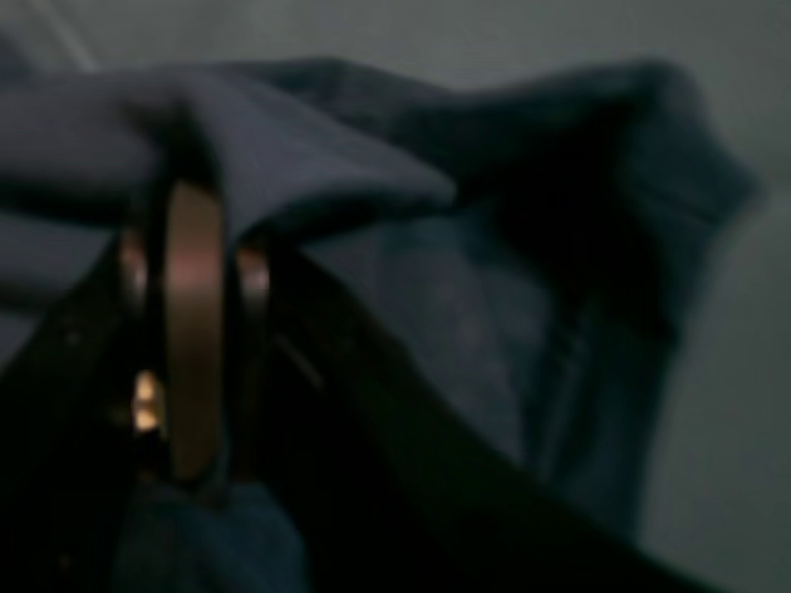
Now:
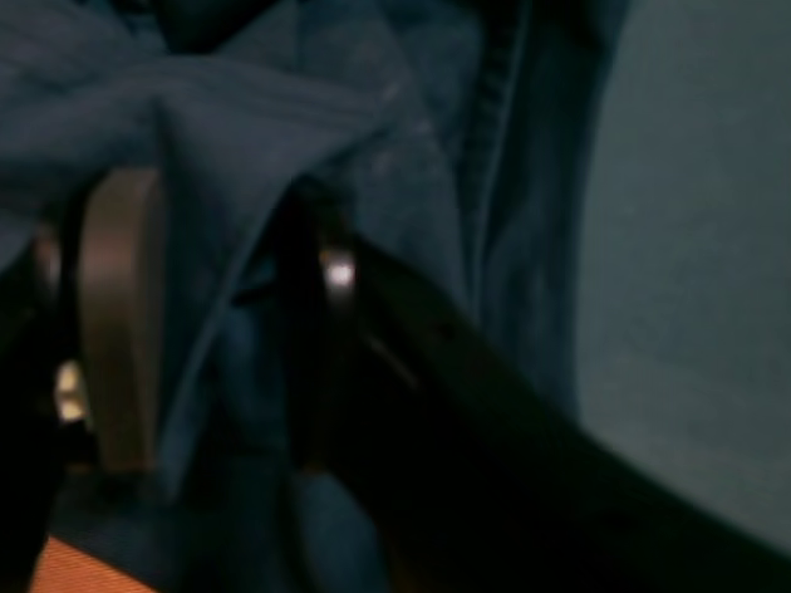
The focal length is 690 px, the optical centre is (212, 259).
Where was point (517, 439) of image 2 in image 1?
on the gripper
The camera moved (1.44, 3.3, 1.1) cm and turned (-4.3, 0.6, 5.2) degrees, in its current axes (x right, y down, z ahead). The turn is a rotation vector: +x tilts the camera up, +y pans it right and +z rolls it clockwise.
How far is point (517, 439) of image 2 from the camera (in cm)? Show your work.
Same point in image 1: it moves with the camera, so can't triangulate
Estimated depth ≈ 6.2 cm
